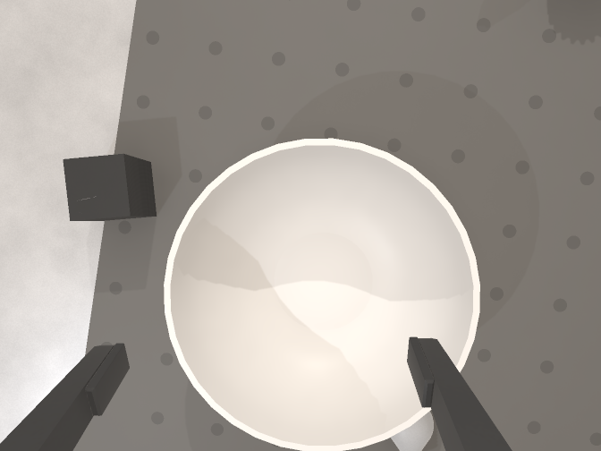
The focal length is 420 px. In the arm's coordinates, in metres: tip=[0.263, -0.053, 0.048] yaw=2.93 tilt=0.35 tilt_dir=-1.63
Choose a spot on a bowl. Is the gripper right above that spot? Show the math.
Bowl: pixel (318, 293)
Where the gripper would land: (309, 270)
Offset right in the picture: about 0.005 m
Offset up in the picture: about -0.013 m
Picture right, in the arm's axes = (cos(yaw), sin(yaw)) = (cos(2.93), sin(2.93)) = (-0.978, 0.210)
Picture up, in the arm's axes = (-sin(yaw), cos(yaw)) = (-0.210, -0.978)
Move = offset right * picture right + offset up * picture up = 0.005 * (-0.978, 0.210) + (-0.013) * (-0.210, -0.978) = (-0.002, 0.014) m
Goal = tip + move = (0.263, -0.053) + (-0.002, 0.014) = (0.261, -0.039) m
Length of the move = sqrt((-0.002)^2 + 0.014^2) = 0.014 m
Lined up (within 0.02 m)? 0.014 < 0.02, so yes
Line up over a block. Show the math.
Block: pixel (109, 188)
Where the gripper would land: (309, 270)
Offset right in the picture: about -0.100 m
Offset up in the picture: about 0.047 m
Picture right, in the arm's axes = (cos(yaw), sin(yaw)) = (cos(2.93), sin(2.93)) = (-0.978, 0.210)
Picture up, in the arm's axes = (-sin(yaw), cos(yaw)) = (-0.210, -0.978)
Move = offset right * picture right + offset up * picture up = -0.100 * (-0.978, 0.210) + 0.047 * (-0.210, -0.978) = (0.088, -0.067) m
Goal = tip + move = (0.263, -0.053) + (0.088, -0.067) = (0.351, -0.120) m
Length of the move = sqrt(0.088^2 + (-0.067)^2) = 0.111 m
Lined up to begin with (within 0.02 m)? 0.111 >= 0.02, so no
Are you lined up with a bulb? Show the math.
Bulb: pixel (413, 444)
Where the gripper would land: (309, 270)
Offset right in the picture: about 0.055 m
Offset up in the picture: about -0.091 m
Picture right, in the arm's axes = (cos(yaw), sin(yaw)) = (cos(2.93), sin(2.93)) = (-0.978, 0.210)
Picture up, in the arm's axes = (-sin(yaw), cos(yaw)) = (-0.210, -0.978)
Move = offset right * picture right + offset up * picture up = 0.055 * (-0.978, 0.210) + (-0.091) * (-0.210, -0.978) = (-0.035, 0.101) m
Goal = tip + move = (0.263, -0.053) + (-0.035, 0.101) = (0.228, 0.048) m
Length of the move = sqrt((-0.035)^2 + 0.101^2) = 0.107 m
Lined up (within 0.02 m)? 0.107 >= 0.02, so no
